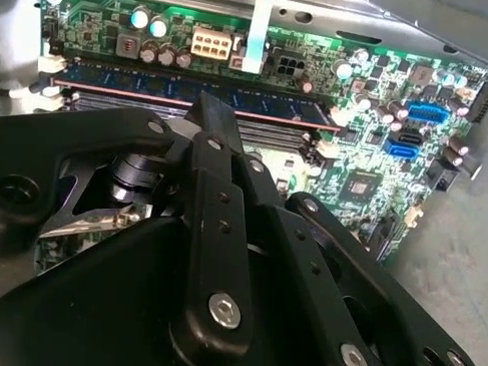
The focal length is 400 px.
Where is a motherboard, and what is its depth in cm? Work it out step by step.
Position in the image: (360, 125)
Endpoints: (67, 64), (476, 174)
Size in the image = √((476 - 67)² + (174 - 64)²) = 424 px
Physical size ≈ 22.9 cm
Distance from the camera = focal length × physical size / size in the image = 400 × 22.9 / 424 = 21.6 cm
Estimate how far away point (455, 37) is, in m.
0.119
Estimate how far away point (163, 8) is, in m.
0.193
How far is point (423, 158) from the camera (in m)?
0.237
